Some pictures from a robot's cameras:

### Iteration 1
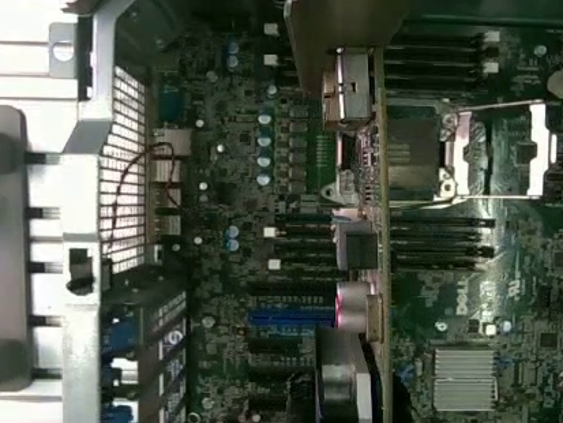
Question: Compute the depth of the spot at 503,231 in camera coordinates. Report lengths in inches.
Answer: 14.4 inches

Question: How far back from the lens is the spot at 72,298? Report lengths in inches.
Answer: 9.1 inches


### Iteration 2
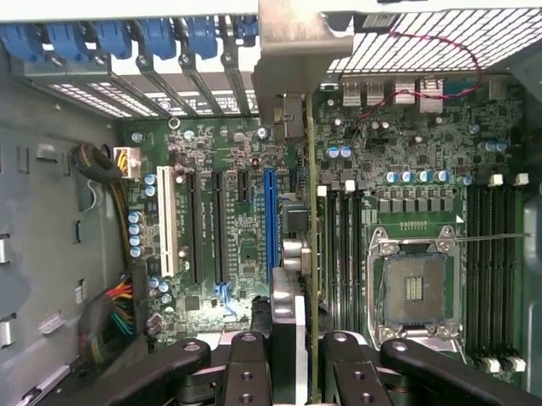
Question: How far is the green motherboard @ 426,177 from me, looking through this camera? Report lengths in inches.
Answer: 10.4 inches

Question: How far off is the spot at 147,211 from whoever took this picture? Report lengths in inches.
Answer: 10.6 inches

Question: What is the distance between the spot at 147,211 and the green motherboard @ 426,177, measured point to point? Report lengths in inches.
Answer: 8.8 inches

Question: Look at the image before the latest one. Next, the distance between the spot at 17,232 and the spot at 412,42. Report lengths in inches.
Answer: 12.3 inches

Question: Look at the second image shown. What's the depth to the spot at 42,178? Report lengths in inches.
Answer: 7.2 inches

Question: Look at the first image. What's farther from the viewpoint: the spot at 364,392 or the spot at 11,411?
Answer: the spot at 11,411

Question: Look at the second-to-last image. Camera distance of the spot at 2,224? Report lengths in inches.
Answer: 15.8 inches

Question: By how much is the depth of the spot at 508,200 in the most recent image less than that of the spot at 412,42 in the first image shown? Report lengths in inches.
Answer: 4.0 inches

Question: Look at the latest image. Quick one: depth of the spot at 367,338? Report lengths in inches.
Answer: 10.8 inches

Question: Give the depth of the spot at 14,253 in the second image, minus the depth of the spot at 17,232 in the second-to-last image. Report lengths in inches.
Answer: -9.5 inches

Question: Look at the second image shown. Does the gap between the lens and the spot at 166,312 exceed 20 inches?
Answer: no

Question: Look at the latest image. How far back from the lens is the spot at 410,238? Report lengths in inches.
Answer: 10.7 inches

